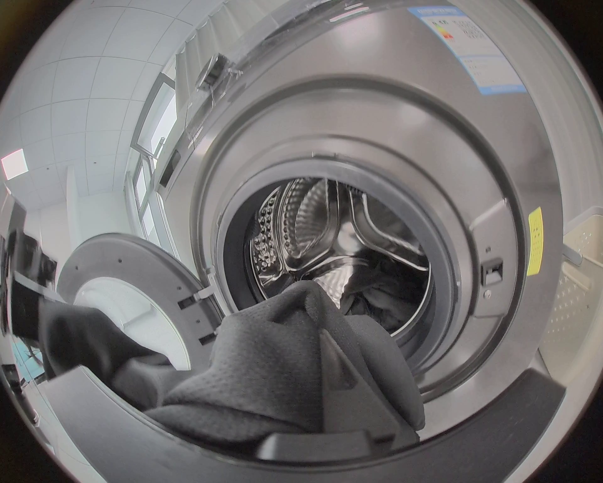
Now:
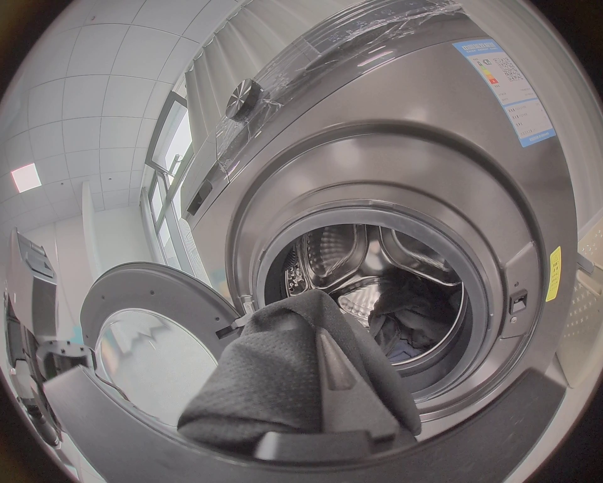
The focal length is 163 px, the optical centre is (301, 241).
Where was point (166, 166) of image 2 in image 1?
[152, 149]
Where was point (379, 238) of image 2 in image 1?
[352, 218]
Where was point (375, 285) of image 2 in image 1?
[348, 266]
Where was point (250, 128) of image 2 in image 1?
[214, 96]
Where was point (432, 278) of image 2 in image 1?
[407, 261]
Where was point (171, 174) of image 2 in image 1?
[156, 158]
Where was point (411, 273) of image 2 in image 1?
[385, 255]
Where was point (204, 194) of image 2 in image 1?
[174, 165]
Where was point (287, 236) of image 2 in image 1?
[241, 197]
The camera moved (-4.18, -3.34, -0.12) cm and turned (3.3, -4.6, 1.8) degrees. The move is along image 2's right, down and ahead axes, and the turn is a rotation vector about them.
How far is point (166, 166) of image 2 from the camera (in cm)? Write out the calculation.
Match in image 1: (152, 149)
Lens distortion: too large to triangulate
Depth by eye ≈ 196.1 cm
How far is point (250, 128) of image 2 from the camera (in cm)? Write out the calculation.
Match in image 1: (214, 96)
Lens distortion: too large to triangulate
Depth by eye ≈ 17.3 cm
